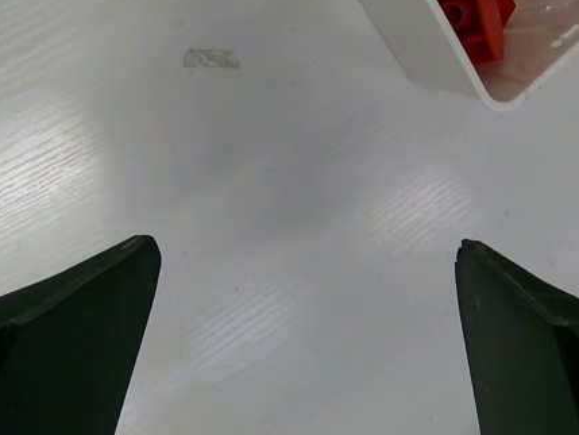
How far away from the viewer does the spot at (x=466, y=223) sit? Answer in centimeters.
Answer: It's 36.3 cm away.
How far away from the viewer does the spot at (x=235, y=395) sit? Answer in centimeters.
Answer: It's 34.7 cm away.
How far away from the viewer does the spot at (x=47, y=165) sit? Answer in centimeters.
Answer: It's 28.6 cm away.
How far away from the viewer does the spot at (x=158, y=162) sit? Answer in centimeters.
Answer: It's 30.1 cm away.
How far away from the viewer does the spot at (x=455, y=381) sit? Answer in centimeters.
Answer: It's 39.3 cm away.
